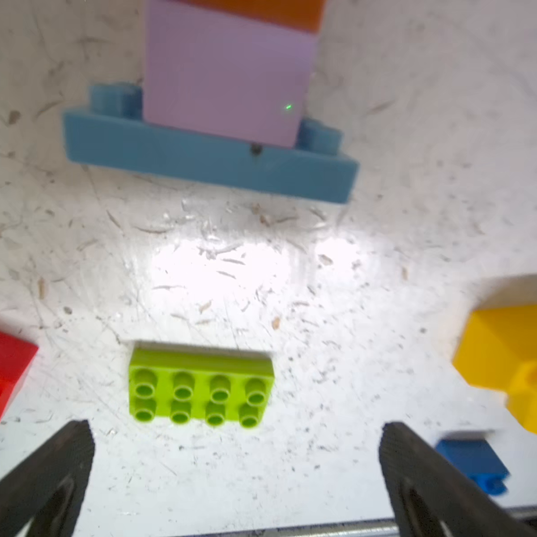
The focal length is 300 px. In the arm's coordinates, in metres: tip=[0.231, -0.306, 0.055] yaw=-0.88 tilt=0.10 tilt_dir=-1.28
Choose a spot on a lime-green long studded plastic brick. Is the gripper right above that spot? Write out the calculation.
Lime-green long studded plastic brick: at (185, 385)
Spot straight below the gripper: (226, 341)
Error right in the image ≈ -0.018 m
Error up in the image ≈ -0.011 m
Image right, in the arm's axes = (cos(yaw), sin(yaw)) = (cos(-0.88), sin(-0.88)) = (0.637, -0.771)
Image up, in the arm's axes = (-sin(yaw), cos(yaw)) = (0.771, 0.637)
Move = error right · image right + error up · image up = -0.018 · (0.637, -0.771) + (-0.011) · (0.771, 0.637) = (-0.020, 0.007) m
Target = tip + move = (0.231, -0.306) + (-0.020, 0.007) = (0.211, -0.299) m
Length of the move = √((-0.020)² + 0.007²) = 0.021 m
Lined up (within 0.02 m)? 0.021 ≥ 0.02, so no
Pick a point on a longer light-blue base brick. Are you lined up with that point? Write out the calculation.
Longer light-blue base brick: at (110, 138)
Spot straight below the gripper: (226, 341)
Error right in the image ≈ -0.025 m
Error up in the image ≈ 0.081 m
Image right, in the arm's axes = (cos(yaw), sin(yaw)) = (cos(-0.88), sin(-0.88)) = (0.637, -0.771)
Image up, in the arm's axes = (-sin(yaw), cos(yaw)) = (0.771, 0.637)
Move = error right · image right + error up · image up = -0.025 · (0.637, -0.771) + 0.081 · (0.771, 0.637) = (0.047, 0.071) m
Target = tip + move = (0.231, -0.306) + (0.047, 0.071) = (0.278, -0.235) m
Length of the move = √(0.047² + 0.071²) = 0.085 m
Lined up (within 0.02 m)? 0.085 ≥ 0.02, so no
